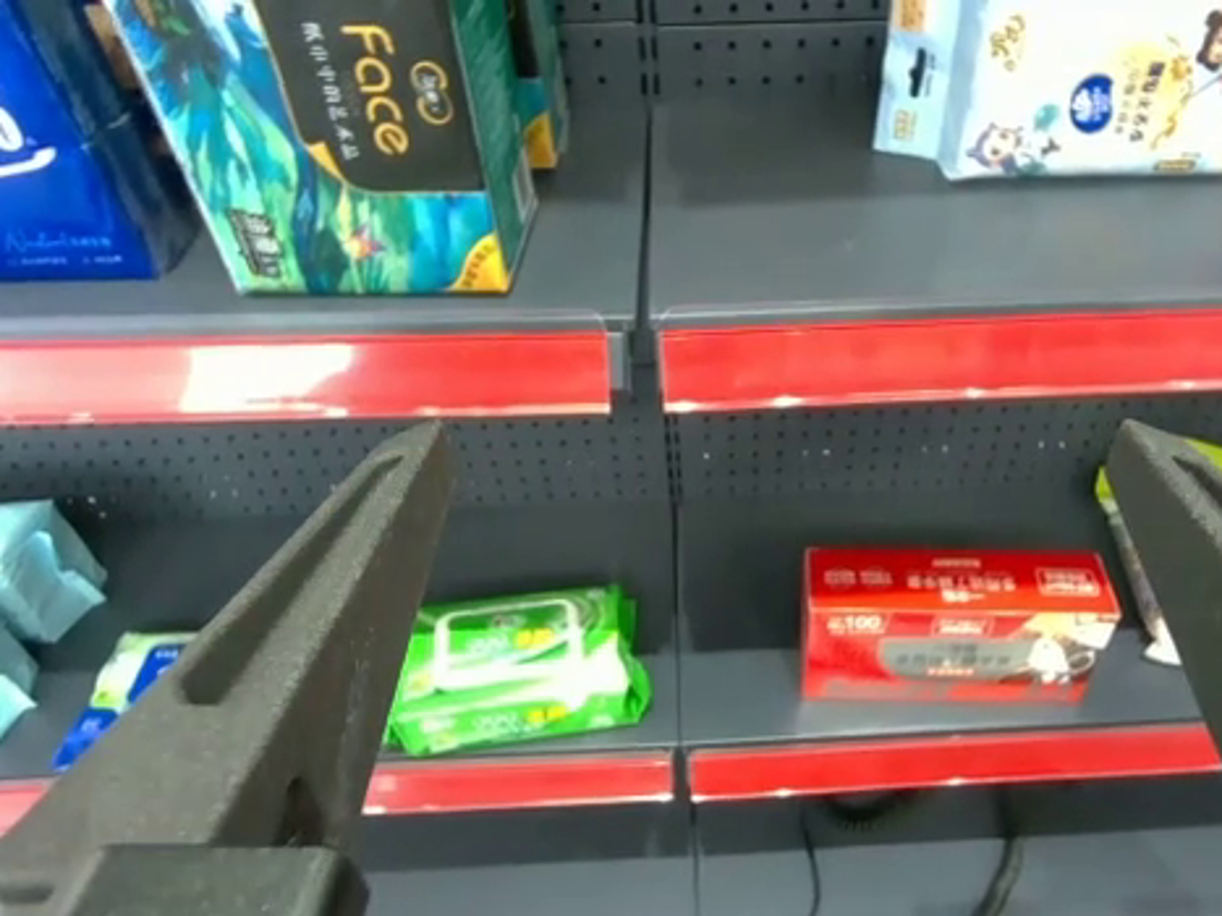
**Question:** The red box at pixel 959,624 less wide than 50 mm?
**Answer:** no

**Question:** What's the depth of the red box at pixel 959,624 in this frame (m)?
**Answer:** 0.659 m

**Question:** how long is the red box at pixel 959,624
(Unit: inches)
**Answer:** 9.5 in

